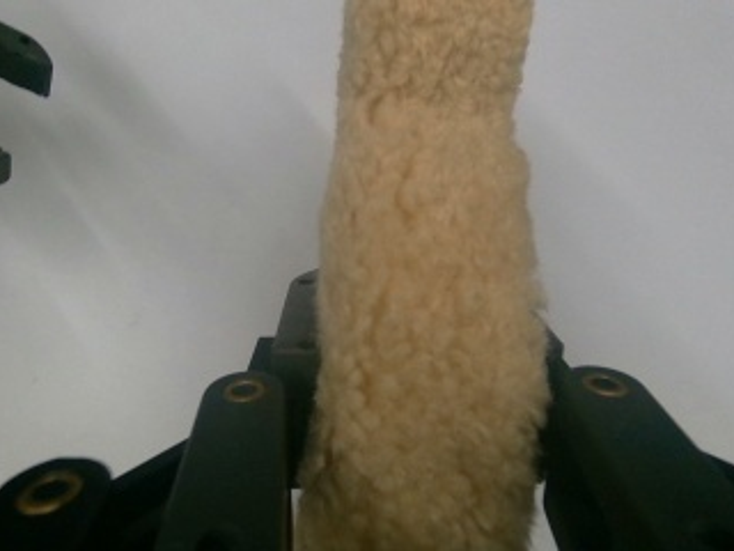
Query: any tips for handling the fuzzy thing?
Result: grip it gently but firmly so the soft pile doesn't slip or get pulled out.
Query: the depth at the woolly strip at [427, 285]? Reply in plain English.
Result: Close to 7.5cm.
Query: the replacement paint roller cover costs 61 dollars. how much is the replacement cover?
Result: the replacement cover costs 61 dollars.
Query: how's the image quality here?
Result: a bit soft and grainy
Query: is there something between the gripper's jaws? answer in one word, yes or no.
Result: yes
